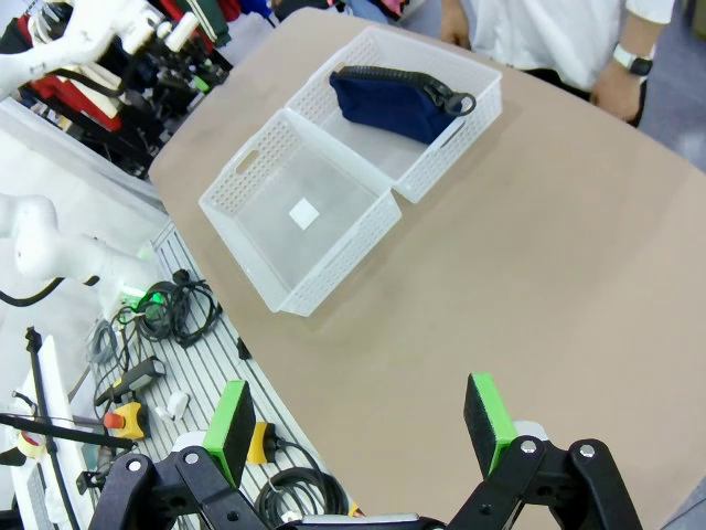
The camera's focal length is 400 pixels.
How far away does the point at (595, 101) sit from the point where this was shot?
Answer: Close to 20.6 inches.
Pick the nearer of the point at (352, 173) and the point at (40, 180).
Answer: Should be the point at (352, 173).
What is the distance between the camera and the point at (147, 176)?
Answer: Roughly 94.9 inches from the viewpoint.
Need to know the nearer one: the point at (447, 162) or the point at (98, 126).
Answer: The point at (447, 162) is nearer.
